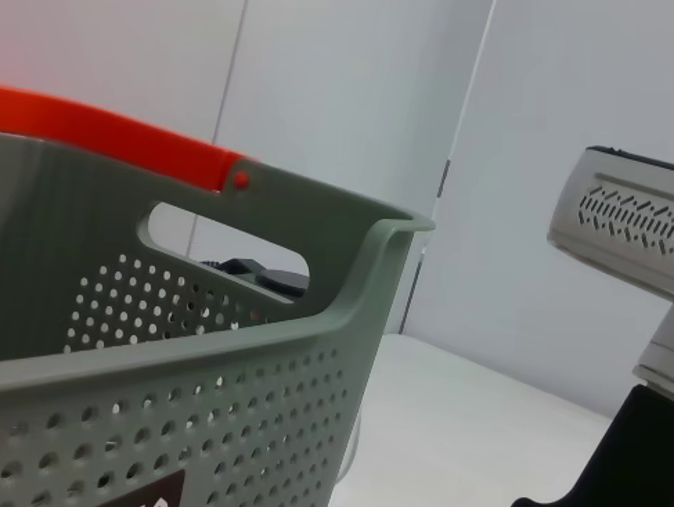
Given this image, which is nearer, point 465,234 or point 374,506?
point 374,506

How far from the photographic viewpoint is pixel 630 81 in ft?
2.796

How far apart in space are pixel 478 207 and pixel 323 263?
1.815 feet

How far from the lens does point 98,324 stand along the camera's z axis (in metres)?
0.477

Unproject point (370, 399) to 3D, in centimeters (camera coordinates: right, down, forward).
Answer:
(2.9, 12.5, 72.3)

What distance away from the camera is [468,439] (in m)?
0.688

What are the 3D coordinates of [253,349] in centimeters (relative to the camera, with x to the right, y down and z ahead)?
(-2.5, 2.9, 25.7)

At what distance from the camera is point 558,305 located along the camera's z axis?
897 mm

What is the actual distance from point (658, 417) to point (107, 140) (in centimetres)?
31.9

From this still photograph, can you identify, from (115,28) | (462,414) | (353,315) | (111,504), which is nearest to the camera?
(111,504)

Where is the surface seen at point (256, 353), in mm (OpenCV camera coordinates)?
(-26, 32, 270)

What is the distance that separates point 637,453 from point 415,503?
0.839 feet

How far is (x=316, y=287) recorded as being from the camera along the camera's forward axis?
41.2cm

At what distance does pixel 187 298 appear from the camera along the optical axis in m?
0.454

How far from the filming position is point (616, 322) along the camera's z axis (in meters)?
0.870

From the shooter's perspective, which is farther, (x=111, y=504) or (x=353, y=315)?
(x=353, y=315)

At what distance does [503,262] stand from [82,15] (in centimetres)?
55.9

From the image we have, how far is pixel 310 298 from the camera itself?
41.5cm

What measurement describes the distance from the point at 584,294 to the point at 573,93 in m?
0.211

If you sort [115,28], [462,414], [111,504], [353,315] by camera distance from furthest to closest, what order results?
[462,414], [115,28], [353,315], [111,504]

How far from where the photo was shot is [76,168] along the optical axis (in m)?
0.477

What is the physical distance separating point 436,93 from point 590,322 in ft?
0.949

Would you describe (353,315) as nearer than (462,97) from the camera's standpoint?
Yes
